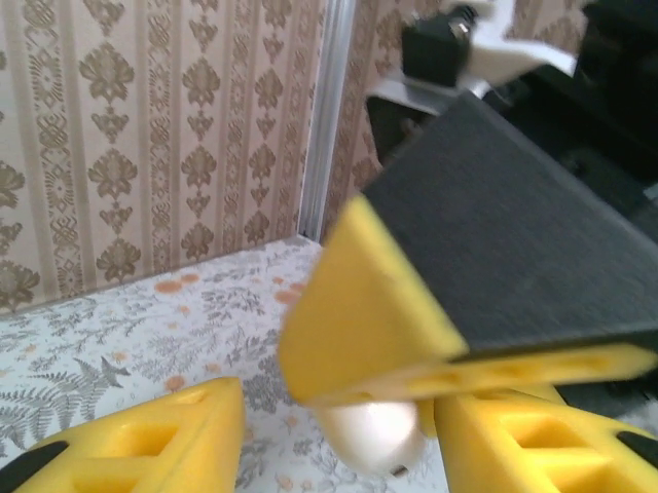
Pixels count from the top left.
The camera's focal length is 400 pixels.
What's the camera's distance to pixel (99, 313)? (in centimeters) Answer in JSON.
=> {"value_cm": 52.6}
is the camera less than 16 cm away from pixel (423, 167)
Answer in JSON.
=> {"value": true}
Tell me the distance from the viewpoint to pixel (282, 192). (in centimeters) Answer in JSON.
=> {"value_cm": 85.9}
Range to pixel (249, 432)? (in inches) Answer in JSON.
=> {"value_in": 15.5}
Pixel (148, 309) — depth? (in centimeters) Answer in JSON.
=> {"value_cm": 55.3}
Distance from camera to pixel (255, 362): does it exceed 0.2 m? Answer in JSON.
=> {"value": true}
